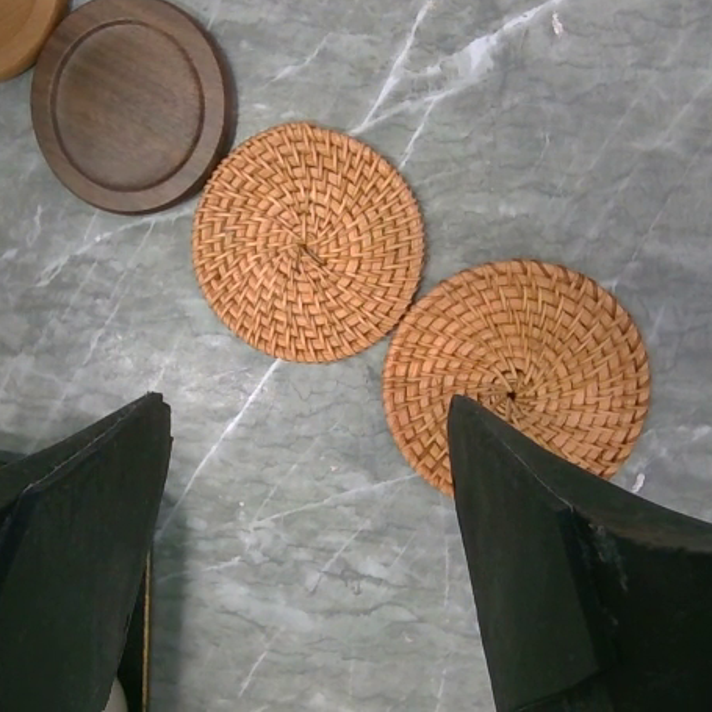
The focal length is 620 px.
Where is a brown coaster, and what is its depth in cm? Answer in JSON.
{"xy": [525, 337], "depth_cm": 24.9}
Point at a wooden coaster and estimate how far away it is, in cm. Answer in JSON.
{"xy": [132, 82], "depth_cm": 25.6}
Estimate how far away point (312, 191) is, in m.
0.252
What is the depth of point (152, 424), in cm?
13.3
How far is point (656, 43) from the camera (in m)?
0.228
